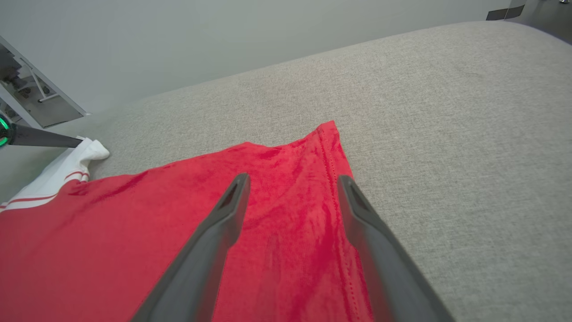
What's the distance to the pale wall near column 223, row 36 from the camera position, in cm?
49.2

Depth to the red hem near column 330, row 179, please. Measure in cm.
16.1

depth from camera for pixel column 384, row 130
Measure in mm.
189

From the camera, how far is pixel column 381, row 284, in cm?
6.3

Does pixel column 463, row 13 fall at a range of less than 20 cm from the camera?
no

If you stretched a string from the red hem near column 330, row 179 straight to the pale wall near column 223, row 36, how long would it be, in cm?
47.5

